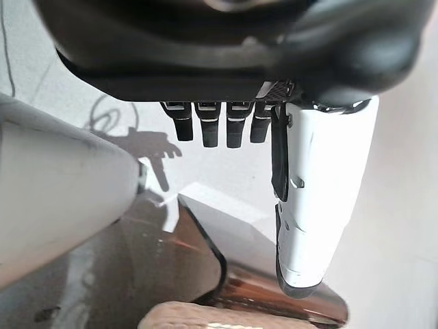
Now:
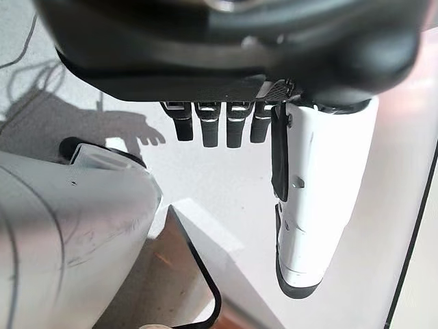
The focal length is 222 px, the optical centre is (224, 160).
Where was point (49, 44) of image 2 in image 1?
[12, 73]
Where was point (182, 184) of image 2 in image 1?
[184, 170]
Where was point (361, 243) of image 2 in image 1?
[396, 180]
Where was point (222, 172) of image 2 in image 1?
[221, 148]
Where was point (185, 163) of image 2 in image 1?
[181, 149]
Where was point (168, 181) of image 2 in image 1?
[169, 171]
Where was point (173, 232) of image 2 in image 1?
[189, 218]
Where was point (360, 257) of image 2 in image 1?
[398, 195]
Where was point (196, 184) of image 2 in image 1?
[198, 167]
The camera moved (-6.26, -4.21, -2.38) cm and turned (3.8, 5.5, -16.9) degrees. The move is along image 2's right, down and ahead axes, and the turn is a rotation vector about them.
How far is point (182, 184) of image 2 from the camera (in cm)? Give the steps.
Same point in image 1: (184, 170)
Lens distortion: small
Corrected for the turn = (184, 170) rotated by (-3.8, -5.5, 16.9) degrees = (158, 169)
Parallax in x = 158 - 182 = -24 px
Pixels from centre = 158 - 224 = -66 px
Depth = (focal length · move right - pixels from centre · move ahead) / parallax = (222 · (-6.26) - (-66) · (-2.38)) / (-24) = (-1389.72 - 157.08) / (-24) = -1546.8 / (-24) = 64.5 cm
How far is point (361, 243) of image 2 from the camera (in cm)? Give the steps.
Same point in image 1: (396, 180)
Lens distortion: small
Corrected for the turn = (396, 180) rotated by (-3.8, -5.5, 16.9) degrees = (352, 237)
Parallax in x = 352 - 361 = -9 px, too small to triangulate
Depth ≈ 126.3 cm
